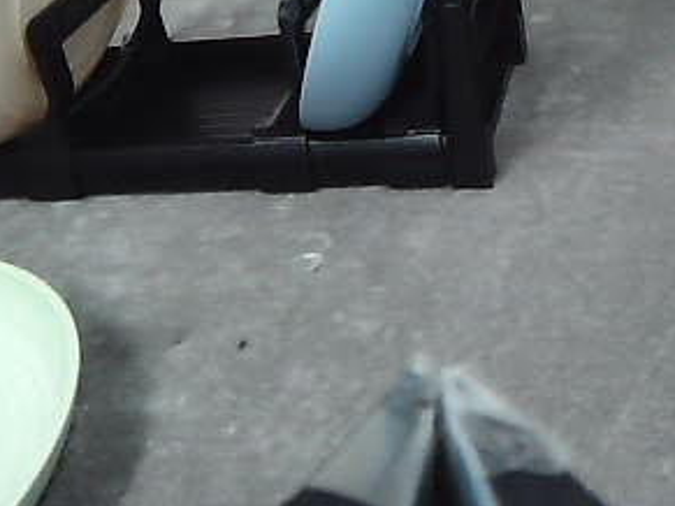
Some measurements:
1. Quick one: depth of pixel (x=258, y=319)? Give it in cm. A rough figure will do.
around 36 cm
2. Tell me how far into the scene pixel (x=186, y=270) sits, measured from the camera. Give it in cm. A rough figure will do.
around 39 cm
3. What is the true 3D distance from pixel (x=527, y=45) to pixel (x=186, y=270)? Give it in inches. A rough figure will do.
around 8 in
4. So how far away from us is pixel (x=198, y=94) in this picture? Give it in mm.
around 505 mm
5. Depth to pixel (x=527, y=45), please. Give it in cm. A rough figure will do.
around 49 cm
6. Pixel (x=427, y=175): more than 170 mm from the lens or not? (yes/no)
yes
